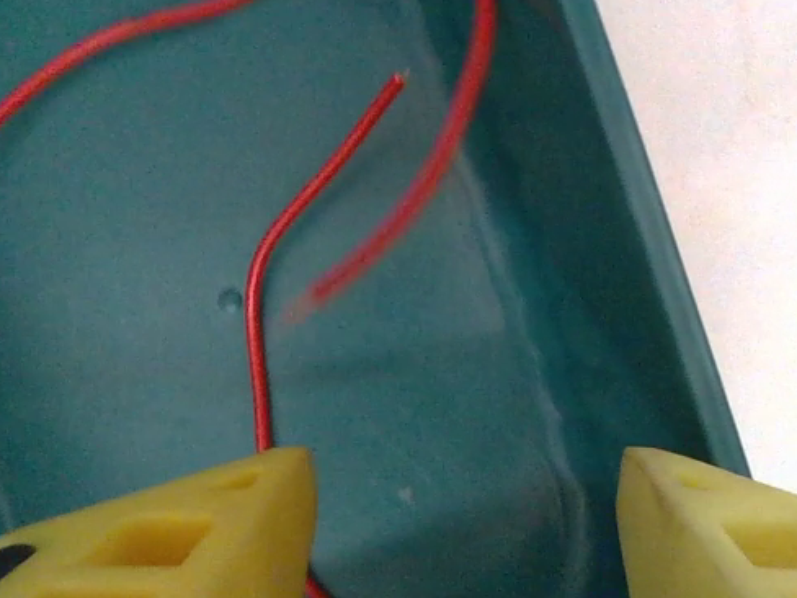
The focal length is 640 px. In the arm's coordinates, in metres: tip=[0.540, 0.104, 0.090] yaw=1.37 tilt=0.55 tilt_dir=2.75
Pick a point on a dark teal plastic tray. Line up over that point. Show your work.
Dark teal plastic tray: pixel (467, 397)
Going straight down, the gripper lands at: (437, 407)
Error right in the picture ≈ 0.008 m
Error up in the picture ≈ 0.003 m
Picture right, in the arm's axes = (cos(yaw), sin(yaw)) = (cos(1.37), sin(1.37)) = (0.199, 0.980)
Picture up, in the arm's axes = (-sin(yaw), cos(yaw)) = (-0.980, 0.199)
Move = error right * picture right + error up * picture up = 0.008 * (0.199, 0.980) + 0.003 * (-0.980, 0.199) = (-0.001, 0.008) m
Goal = tip + move = (0.540, 0.104) + (-0.001, 0.008) = (0.539, 0.112) m
Length of the move = sqrt((-0.001)^2 + 0.008^2) = 0.008 m
Lined up already (within 0.02 m)? 0.008 < 0.02, so yes
